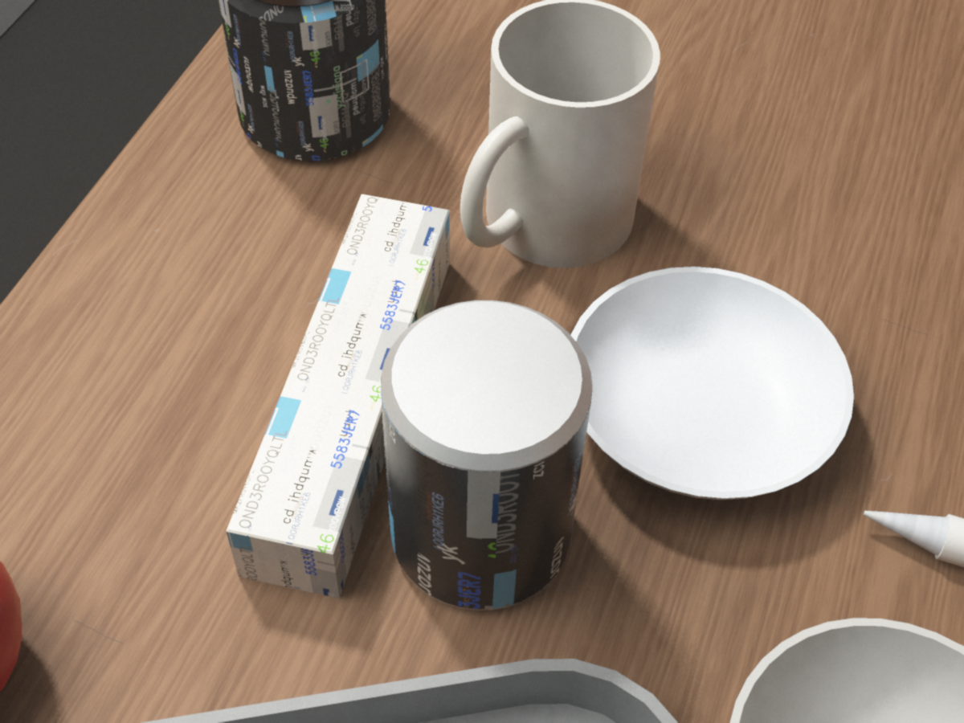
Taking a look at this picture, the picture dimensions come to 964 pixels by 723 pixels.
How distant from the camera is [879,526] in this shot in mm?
541

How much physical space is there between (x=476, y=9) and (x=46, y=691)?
447 mm

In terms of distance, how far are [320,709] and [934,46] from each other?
20.35 inches

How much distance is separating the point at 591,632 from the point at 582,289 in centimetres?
17.8

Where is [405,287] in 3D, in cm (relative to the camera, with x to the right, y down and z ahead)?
(-3.4, -3.2, 56.6)

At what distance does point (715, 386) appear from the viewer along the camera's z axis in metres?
0.578

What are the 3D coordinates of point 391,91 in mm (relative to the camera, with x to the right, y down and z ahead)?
(-49, -146, 700)

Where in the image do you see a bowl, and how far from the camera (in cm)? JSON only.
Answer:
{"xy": [712, 382], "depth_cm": 58.0}

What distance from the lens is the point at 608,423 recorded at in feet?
1.830

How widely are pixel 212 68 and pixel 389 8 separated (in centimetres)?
11.0

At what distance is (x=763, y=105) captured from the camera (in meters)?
0.700

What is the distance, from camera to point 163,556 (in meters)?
0.525

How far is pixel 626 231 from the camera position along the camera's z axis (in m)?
0.630

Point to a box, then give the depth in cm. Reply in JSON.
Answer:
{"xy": [338, 402], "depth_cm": 52.7}

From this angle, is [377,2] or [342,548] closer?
[342,548]

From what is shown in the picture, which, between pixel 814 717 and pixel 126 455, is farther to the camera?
pixel 126 455

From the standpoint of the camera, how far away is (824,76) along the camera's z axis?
2.346ft

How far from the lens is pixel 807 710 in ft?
1.574

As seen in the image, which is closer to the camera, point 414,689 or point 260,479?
point 414,689
